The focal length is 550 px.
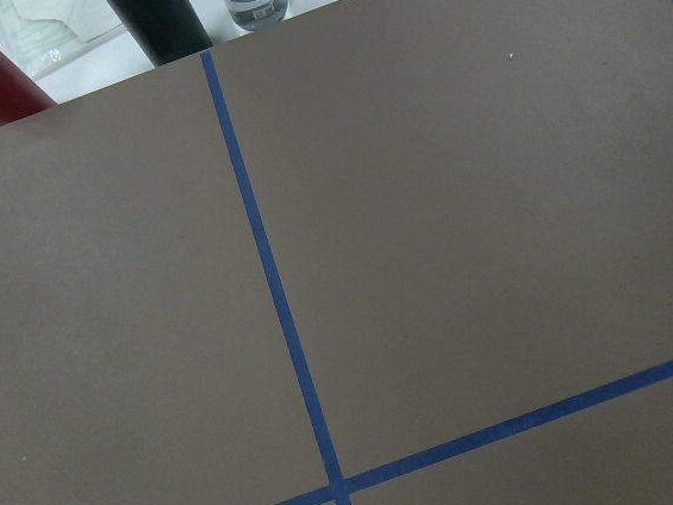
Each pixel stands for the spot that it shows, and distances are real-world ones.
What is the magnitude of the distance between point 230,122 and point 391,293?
0.695 ft

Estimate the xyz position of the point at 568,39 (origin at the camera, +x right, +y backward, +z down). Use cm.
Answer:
(19.7, -46.7, -18.1)

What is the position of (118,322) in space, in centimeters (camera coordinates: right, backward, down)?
(-17.3, -44.5, 5.6)

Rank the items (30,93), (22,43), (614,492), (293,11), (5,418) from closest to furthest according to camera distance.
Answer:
(614,492) → (5,418) → (30,93) → (293,11) → (22,43)

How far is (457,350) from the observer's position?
0.396 meters

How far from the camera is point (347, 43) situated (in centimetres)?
50.0

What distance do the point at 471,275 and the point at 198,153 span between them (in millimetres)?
255

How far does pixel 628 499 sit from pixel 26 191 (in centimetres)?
53.1

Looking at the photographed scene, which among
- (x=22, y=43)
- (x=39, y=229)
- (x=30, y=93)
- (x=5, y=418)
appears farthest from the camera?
(x=22, y=43)

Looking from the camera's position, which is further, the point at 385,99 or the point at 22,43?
the point at 22,43

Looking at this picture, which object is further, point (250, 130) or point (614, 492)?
point (250, 130)

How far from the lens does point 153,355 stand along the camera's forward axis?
43.1 centimetres

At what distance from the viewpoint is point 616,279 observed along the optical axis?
0.395 metres

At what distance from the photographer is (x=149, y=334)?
438 mm

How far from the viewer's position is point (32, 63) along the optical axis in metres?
0.684

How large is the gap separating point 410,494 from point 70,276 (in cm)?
32.0

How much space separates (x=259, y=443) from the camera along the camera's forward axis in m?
0.398

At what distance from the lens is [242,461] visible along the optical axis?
1.297ft

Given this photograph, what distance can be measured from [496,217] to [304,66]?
0.721ft

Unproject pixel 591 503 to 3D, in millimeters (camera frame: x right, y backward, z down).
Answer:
(162, -348, 160)

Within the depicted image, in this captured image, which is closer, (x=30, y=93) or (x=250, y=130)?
(x=250, y=130)

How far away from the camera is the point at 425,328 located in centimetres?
40.6

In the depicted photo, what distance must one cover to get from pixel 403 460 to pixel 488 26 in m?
0.367
